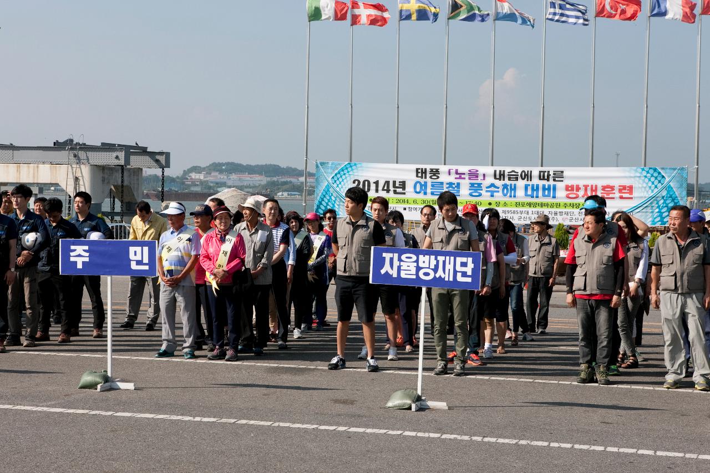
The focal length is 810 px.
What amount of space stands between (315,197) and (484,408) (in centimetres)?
1899

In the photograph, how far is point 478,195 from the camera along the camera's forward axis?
24828 millimetres

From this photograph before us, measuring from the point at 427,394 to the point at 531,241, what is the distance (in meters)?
5.86

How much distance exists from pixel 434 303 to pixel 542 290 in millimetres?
4455

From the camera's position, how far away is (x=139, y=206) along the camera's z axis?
40.1 feet

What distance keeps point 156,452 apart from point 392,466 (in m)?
1.65

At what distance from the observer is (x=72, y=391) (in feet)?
25.4

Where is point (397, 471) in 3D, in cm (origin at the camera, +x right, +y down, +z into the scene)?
(28, 154, 534)

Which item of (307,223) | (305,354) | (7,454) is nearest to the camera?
(7,454)

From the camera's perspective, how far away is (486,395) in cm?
791

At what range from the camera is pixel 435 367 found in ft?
31.3

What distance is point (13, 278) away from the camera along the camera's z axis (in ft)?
32.8

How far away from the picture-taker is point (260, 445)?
19.3 feet

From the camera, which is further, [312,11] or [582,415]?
[312,11]

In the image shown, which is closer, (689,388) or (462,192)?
(689,388)

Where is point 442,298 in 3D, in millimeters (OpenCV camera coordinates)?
(970, 686, 8977)

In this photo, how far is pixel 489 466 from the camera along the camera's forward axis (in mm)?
5453

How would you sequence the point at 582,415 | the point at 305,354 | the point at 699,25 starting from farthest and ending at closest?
the point at 699,25 > the point at 305,354 > the point at 582,415

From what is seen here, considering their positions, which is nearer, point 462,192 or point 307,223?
point 307,223

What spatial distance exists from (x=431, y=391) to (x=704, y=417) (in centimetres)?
248

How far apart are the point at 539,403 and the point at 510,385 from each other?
3.05 feet

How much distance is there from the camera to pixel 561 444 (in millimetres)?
6086

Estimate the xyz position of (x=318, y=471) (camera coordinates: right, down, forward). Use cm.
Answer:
(-24, 153, 529)
